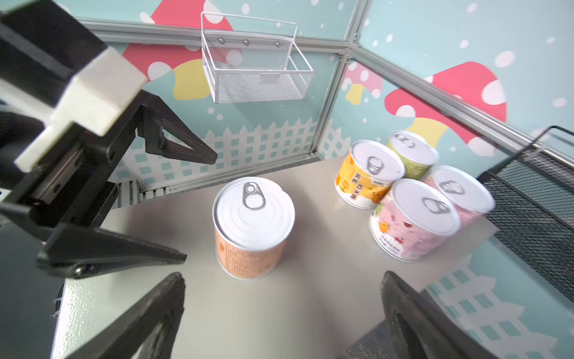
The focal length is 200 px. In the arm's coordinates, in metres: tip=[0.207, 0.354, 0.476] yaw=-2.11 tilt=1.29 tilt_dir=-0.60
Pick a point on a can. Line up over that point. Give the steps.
Can: pixel (254, 210)
Spot straight below the gripper: (253, 338)
Error right in the image ≈ -0.013 m
Error up in the image ≈ 0.080 m
Image right, in the arm's axes = (cos(yaw), sin(yaw)) = (cos(-2.11), sin(-2.11)) = (-0.513, -0.858)
Image up, in the arm's axes = (-sin(yaw), cos(yaw)) = (0.858, -0.513)
Move = error right · image right + error up · image up = -0.013 · (-0.513, -0.858) + 0.080 · (0.858, -0.513) = (0.075, -0.030) m
Goal = tip + move = (0.207, 0.354) + (0.075, -0.030) = (0.282, 0.324) m
Length of the move = √(0.075² + (-0.030)²) = 0.081 m
Already lined up (within 0.02 m)? 0.081 ≥ 0.02, so no
